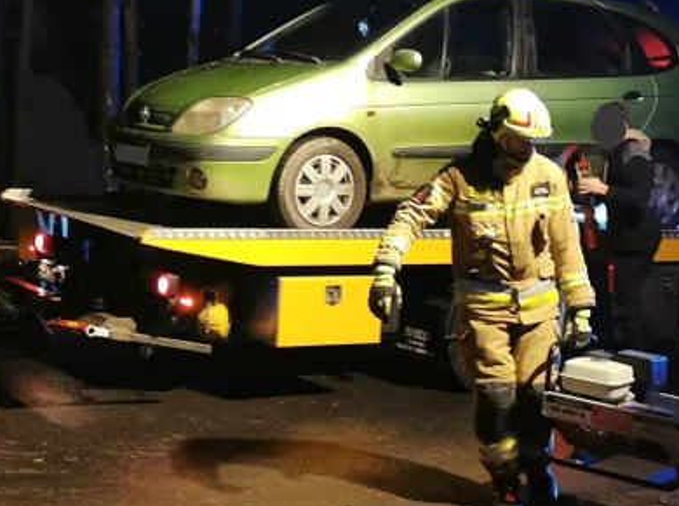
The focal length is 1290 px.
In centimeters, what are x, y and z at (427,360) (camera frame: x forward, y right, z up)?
(871, 59, -71)

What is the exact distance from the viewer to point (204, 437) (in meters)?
7.18

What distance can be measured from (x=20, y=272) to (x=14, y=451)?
180 cm

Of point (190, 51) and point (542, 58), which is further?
point (190, 51)

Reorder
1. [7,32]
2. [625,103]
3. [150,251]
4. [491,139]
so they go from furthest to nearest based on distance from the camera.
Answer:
[7,32] → [625,103] → [150,251] → [491,139]

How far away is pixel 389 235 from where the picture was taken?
580cm

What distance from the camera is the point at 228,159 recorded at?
7.58 m

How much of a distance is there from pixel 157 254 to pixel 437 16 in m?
2.48

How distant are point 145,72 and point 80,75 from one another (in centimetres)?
319

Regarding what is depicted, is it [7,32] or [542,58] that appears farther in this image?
[7,32]

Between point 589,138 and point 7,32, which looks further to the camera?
point 7,32

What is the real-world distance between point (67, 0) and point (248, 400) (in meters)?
20.4

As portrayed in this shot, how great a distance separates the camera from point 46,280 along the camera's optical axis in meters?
8.04

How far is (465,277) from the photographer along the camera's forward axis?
5852 millimetres

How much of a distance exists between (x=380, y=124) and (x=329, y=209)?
62 centimetres

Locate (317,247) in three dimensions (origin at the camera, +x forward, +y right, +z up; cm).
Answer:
(749, -12, 4)

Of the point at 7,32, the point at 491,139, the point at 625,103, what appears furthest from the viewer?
the point at 7,32

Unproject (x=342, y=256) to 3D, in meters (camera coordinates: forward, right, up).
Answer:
(7.58, 0.02, -0.01)

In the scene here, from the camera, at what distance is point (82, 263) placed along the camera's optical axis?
319 inches

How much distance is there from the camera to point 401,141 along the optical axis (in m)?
8.12

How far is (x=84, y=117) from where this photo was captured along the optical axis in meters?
26.0

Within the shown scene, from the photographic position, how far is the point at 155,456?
22.2 ft

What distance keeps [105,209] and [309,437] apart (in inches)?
87.8
